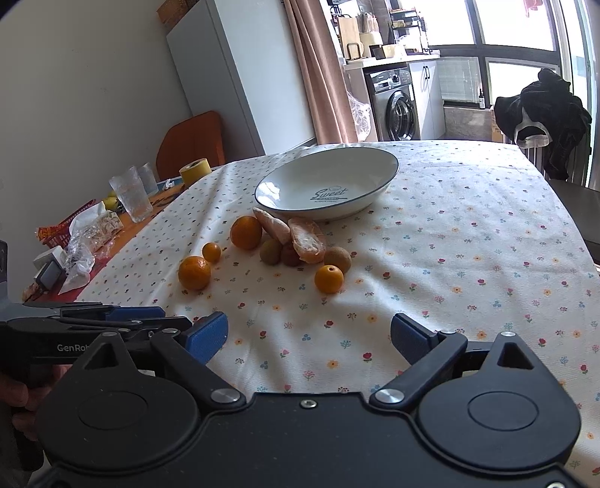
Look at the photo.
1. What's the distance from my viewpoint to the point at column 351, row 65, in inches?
Looks like 55.1 inches.
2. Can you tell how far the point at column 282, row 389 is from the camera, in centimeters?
That's 18.6 centimeters.
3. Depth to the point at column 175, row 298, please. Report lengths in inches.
Around 11.9 inches.
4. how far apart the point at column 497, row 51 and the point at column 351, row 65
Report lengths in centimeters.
It's about 162.2 centimeters.
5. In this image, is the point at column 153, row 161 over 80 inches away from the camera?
No
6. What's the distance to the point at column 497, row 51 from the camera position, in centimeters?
Somewhere near 159.4 centimeters.
